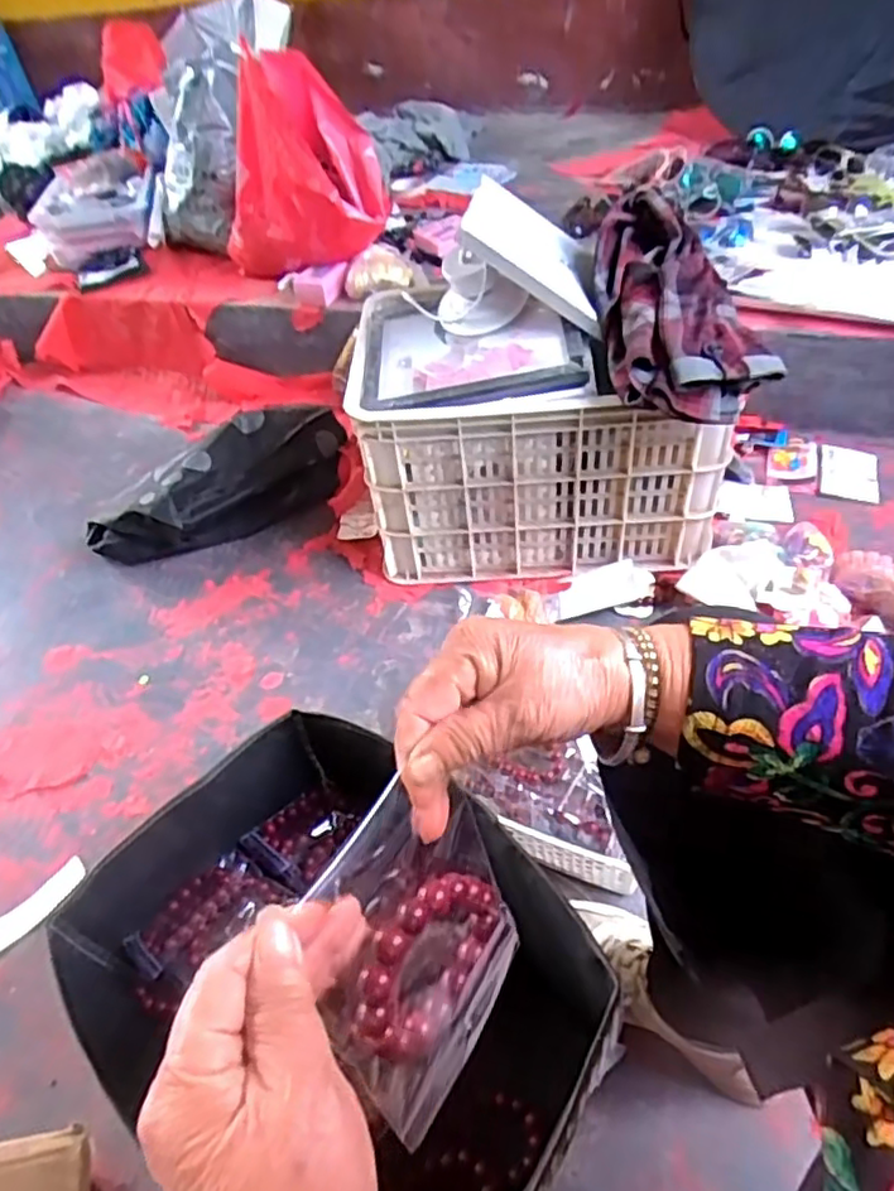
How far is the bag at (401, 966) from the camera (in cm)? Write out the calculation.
Edges: (396, 775), (413, 1151)
Physical size ≈ 16.9 cm
Apparent size = √((413 − 396)² + (1151 − 775)²) = 376 px
Focal length ≈ 740 px
Distance from the camera = focal length × physical size ÷ apparent size = 740 × 16.9 ÷ 376 = 33.3 cm
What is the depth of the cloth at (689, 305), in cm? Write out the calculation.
Edges: (600, 225), (732, 421)
Physical size ≈ 29.4 cm
Apparent size = √((732 − 600)² + (421 − 225)²) = 236 px
Distance from the camera = focal length × physical size ÷ apparent size = 740 × 29.4 ÷ 236 = 92.2 cm
